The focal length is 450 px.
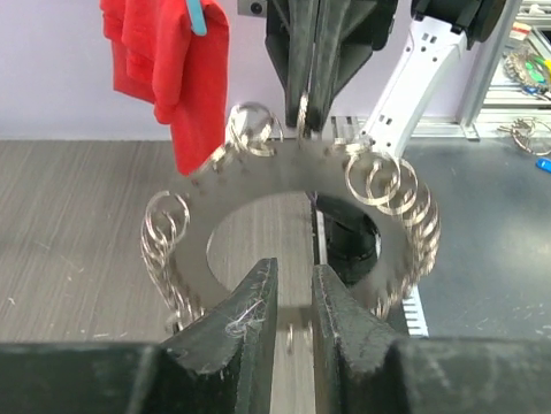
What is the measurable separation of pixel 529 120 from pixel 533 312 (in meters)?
0.44

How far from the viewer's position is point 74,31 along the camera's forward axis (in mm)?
735

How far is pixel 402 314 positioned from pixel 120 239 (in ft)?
1.33

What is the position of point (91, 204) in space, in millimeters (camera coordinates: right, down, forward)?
(-283, -4, 709)

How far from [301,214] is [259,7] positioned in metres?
0.48

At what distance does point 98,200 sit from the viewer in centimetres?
71.5

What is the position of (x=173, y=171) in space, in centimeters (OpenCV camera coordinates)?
(-16.8, -5.8, 75.7)

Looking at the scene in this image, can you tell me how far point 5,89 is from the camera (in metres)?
0.82

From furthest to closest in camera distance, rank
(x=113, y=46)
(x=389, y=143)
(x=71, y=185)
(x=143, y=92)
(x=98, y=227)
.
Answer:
(x=71, y=185) > (x=98, y=227) > (x=143, y=92) > (x=113, y=46) > (x=389, y=143)

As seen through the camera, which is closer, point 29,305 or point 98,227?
point 29,305

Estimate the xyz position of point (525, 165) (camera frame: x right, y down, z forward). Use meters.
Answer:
(0.434, -0.073, 0.759)

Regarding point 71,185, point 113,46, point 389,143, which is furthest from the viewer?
point 71,185

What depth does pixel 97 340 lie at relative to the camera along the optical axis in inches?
21.71

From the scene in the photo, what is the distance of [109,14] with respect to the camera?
47.6 cm

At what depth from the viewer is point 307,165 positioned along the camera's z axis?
6.73 inches

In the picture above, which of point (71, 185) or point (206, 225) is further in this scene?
point (71, 185)

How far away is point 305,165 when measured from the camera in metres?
0.17

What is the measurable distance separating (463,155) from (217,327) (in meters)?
0.78

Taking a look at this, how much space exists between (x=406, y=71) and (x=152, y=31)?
273mm

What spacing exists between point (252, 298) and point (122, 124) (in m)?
0.82

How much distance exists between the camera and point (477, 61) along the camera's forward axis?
29.78 inches

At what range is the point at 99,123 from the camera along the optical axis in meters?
0.86

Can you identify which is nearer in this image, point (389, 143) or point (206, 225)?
point (206, 225)
